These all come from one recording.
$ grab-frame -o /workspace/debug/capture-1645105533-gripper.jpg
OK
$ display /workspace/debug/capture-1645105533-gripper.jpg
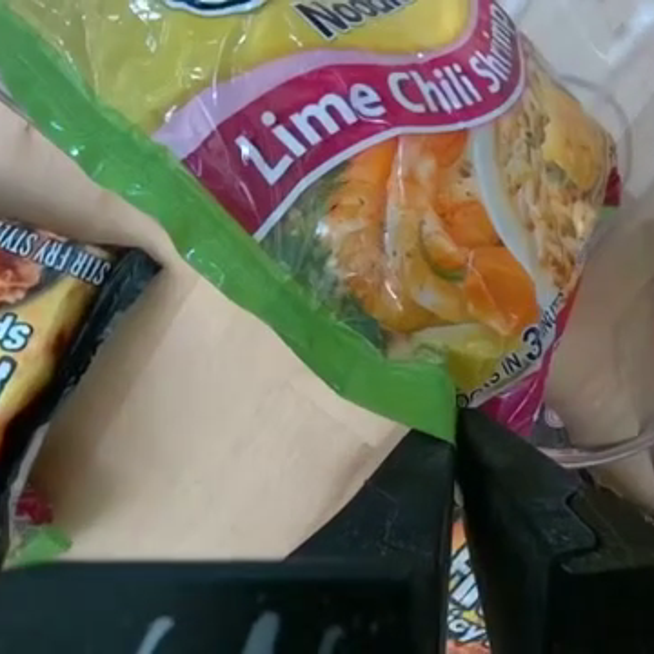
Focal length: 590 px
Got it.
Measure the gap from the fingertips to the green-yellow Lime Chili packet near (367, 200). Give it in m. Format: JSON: {"result_m": 0.046}
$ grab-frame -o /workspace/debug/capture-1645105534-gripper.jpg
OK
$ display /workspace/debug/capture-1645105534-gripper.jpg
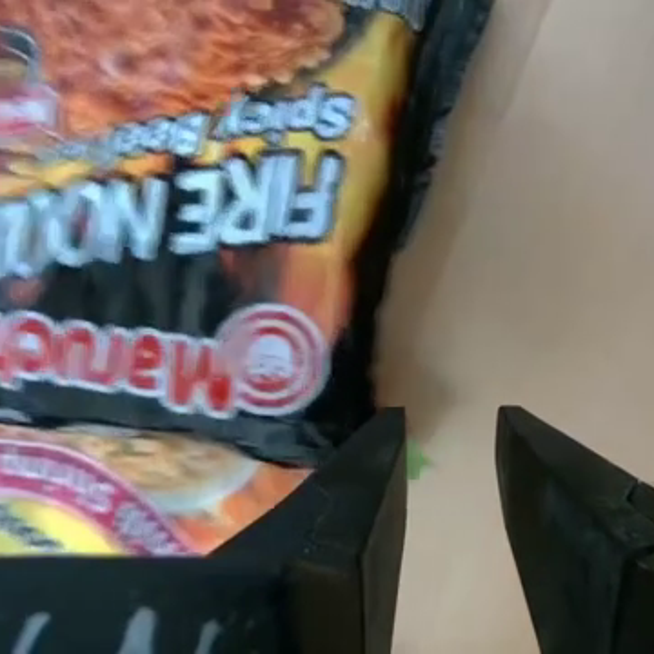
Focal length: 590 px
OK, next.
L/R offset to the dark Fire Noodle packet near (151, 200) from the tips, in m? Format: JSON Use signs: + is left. {"left_m": 0.065}
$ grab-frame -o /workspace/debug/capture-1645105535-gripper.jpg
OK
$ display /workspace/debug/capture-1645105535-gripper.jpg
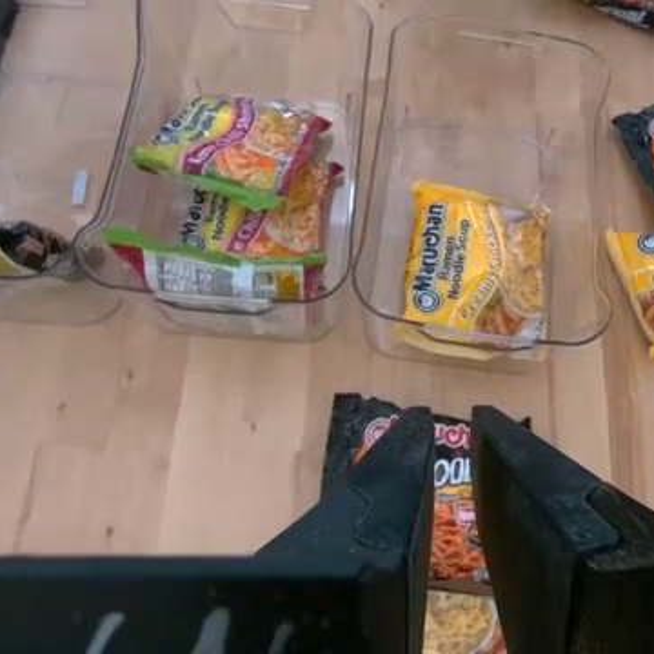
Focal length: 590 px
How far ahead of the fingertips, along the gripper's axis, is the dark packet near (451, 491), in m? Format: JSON {"result_m": 0.243}
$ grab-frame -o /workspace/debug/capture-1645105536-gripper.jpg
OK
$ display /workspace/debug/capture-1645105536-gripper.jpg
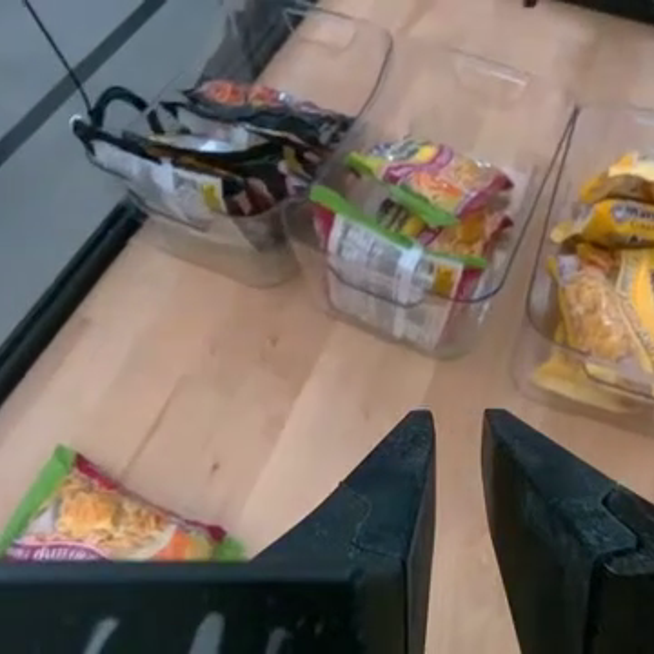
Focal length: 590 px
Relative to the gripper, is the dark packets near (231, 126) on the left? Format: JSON {"result": true}
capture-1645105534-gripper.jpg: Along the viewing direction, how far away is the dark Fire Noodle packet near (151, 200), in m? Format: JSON {"result_m": 0.125}
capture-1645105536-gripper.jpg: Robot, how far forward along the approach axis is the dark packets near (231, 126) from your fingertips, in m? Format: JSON {"result_m": 0.368}
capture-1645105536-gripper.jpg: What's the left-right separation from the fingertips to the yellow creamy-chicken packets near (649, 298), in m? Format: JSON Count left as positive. {"left_m": -0.169}
